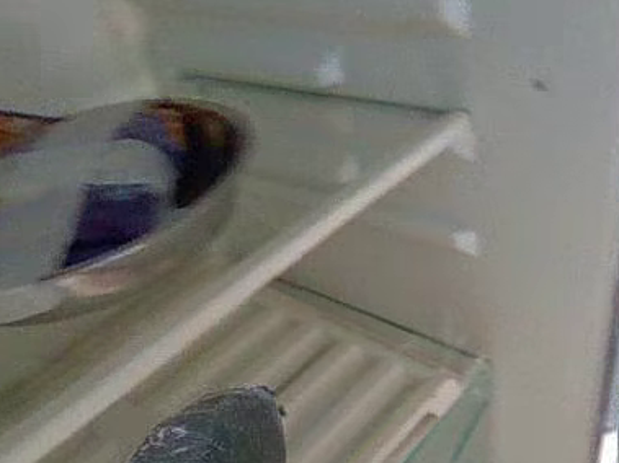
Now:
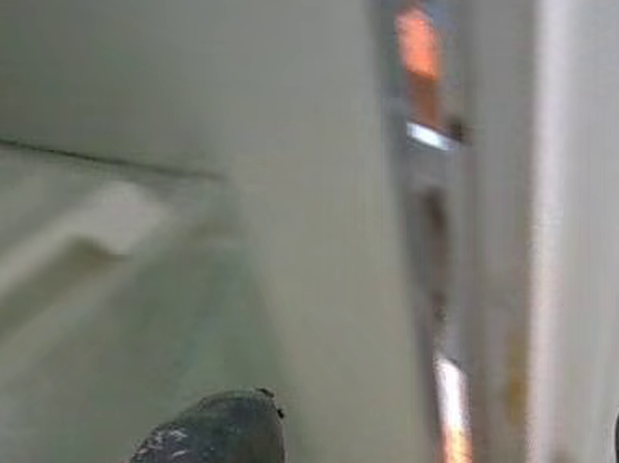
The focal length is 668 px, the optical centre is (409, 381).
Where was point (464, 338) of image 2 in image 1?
out of view
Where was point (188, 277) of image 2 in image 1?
[460, 424]
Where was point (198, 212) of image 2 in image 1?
[473, 389]
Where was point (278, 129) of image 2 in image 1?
[531, 355]
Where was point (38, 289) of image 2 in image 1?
[406, 445]
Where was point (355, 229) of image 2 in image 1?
[564, 409]
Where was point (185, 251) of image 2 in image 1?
[462, 411]
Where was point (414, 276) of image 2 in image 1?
[595, 439]
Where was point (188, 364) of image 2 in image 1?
out of view
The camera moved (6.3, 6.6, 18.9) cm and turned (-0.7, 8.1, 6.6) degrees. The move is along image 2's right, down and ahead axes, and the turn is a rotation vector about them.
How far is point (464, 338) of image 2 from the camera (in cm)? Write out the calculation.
Match in image 1: out of view, so can't triangulate
Depth by eye ≈ 29.5 cm
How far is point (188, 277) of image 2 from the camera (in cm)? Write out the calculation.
Match in image 1: (460, 424)
Lens distortion: small
Without the rotation = (460, 424) rotated by (0.7, -8.1, -6.6) degrees = (370, 415)
Parallax in x = 370 - 188 = 182 px
Pixels from centre = 370 - 409 = -39 px
Depth = (focal length × move right - pixels from centre × move ahead) / parallax = (668 × 6.3 - (-39) × 18.9) / 182 = (4208.4 - (-737.1)) / 182 = 4945.5 / 182 = 27.2 cm
